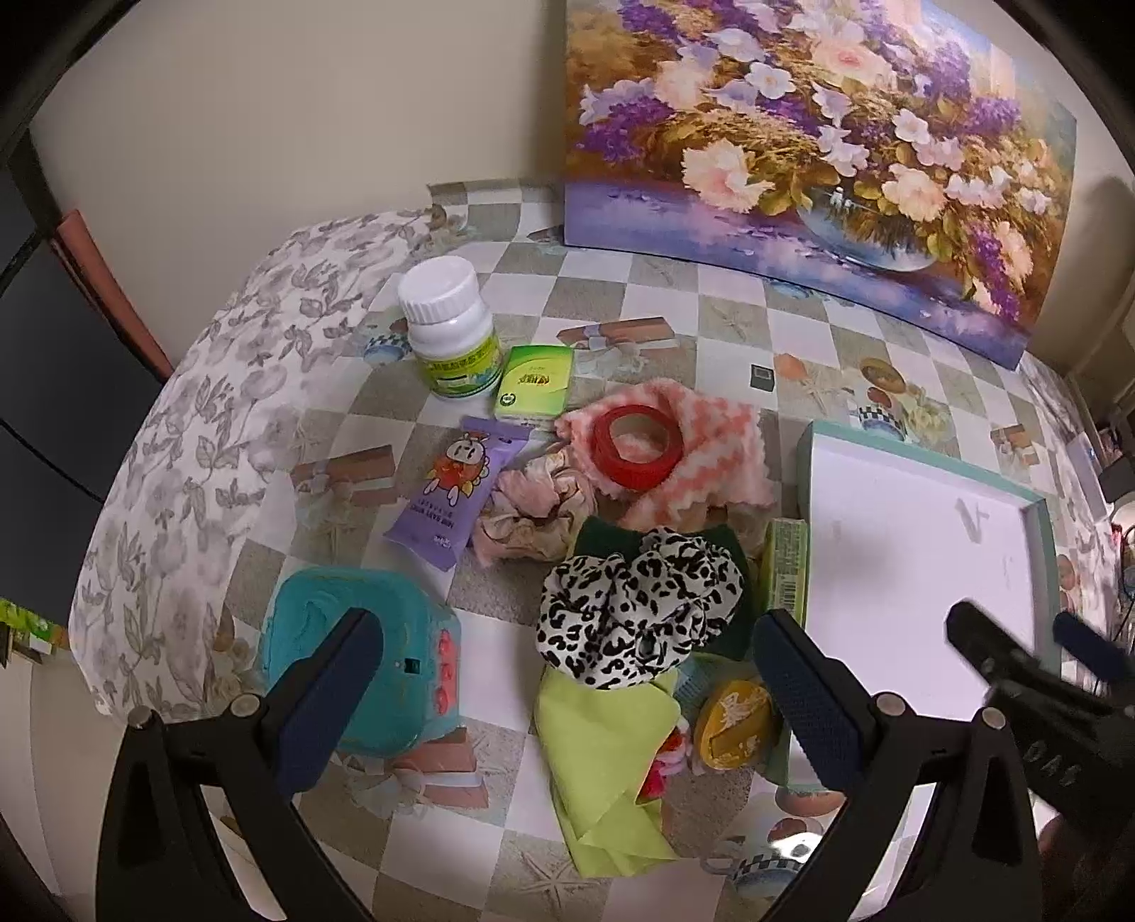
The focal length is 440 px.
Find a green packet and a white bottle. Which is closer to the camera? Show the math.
Green packet: at (538, 372), depth ≈ 30.0 cm
White bottle: at (451, 331), depth ≈ 25.3 cm
Depths: 25.3 < 30.0
Answer: white bottle
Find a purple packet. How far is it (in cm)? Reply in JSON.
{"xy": [435, 526], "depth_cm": 25.1}
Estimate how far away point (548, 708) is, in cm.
18.9
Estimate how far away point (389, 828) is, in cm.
18.8
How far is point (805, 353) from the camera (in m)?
0.33
